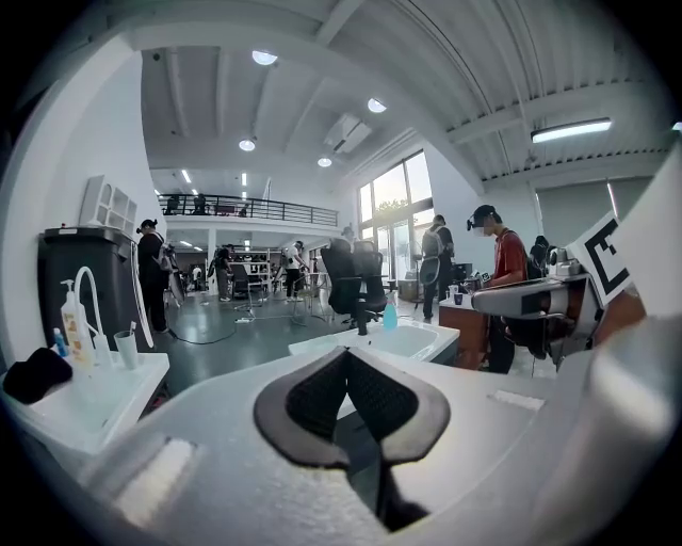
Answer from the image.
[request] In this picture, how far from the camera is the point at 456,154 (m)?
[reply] 1.70 m
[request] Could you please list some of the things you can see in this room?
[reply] Sinks, bottles, office chairs, people, ceiling lights
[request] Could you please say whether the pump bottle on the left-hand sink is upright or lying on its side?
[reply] Upright
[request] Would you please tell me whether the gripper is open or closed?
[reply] The gripper's fingertips appear to be together, so it looks closed.
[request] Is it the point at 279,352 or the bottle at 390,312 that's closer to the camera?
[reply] the bottle at 390,312
